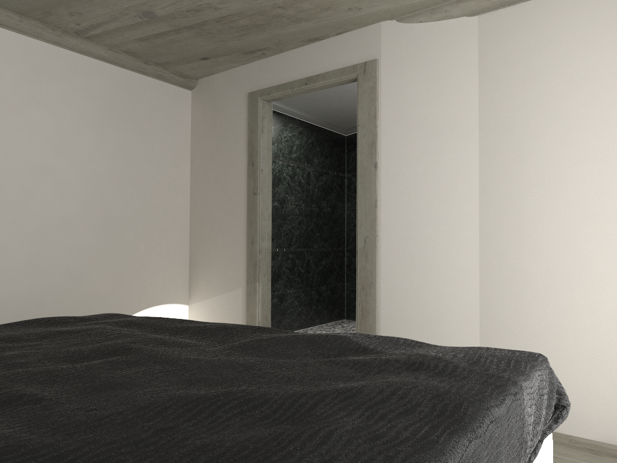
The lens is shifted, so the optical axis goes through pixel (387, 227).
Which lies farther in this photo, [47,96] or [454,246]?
[47,96]

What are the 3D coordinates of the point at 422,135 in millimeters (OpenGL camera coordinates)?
(251, 654, -3738)

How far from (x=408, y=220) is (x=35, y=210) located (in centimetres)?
283

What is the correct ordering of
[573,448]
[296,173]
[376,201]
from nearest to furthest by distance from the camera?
[573,448] < [376,201] < [296,173]

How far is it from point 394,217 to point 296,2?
5.35 ft

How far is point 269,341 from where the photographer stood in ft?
5.99

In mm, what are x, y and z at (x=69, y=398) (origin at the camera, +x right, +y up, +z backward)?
(-717, -384, -1187)

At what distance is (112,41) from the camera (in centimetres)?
430

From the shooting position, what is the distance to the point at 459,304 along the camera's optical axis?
141 inches

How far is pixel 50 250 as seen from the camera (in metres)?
4.09

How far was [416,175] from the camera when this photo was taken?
375 cm

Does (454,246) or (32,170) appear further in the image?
(32,170)

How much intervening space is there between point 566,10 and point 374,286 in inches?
87.5

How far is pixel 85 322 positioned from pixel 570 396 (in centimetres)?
263

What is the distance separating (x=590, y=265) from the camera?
122 inches

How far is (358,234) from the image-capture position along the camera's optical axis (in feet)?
13.0

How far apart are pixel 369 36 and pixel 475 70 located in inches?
36.3

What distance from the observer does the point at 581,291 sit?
3119mm

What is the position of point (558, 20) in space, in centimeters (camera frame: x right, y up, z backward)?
(106, 127, -324)

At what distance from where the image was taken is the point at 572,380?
314cm

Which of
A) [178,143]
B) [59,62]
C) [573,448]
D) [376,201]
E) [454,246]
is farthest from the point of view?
[178,143]

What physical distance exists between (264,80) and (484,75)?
211 centimetres

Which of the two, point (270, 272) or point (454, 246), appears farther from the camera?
point (270, 272)
